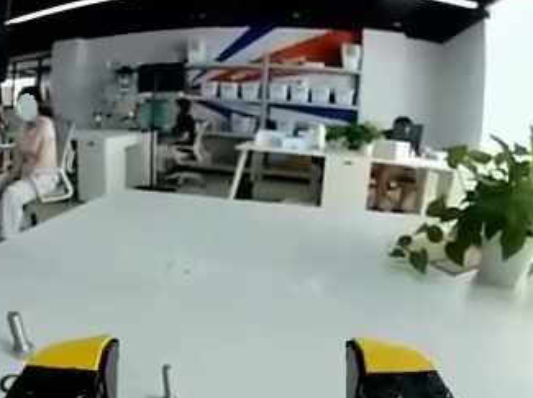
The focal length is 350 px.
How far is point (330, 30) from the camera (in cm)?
508.9
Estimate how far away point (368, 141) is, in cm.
319.9
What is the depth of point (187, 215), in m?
1.029
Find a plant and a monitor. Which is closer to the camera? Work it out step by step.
Plant: pixel (355, 135), depth ≈ 330.8 cm
Monitor: pixel (158, 77), depth ≈ 426.7 cm
Comparison: 330.8 < 426.7
Closer to the camera: plant
